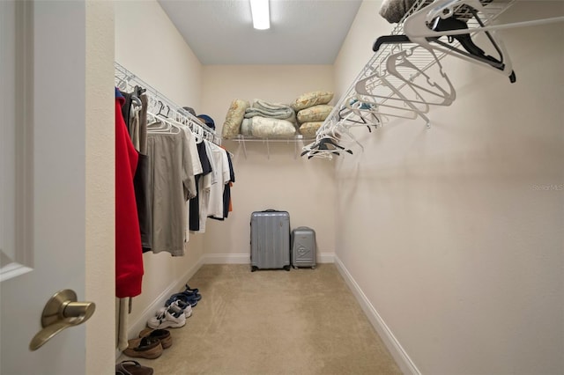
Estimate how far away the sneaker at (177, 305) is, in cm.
183.5
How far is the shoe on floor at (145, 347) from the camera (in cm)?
142.8
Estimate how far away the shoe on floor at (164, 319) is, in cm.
170.4
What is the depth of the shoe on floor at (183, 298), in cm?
202.7
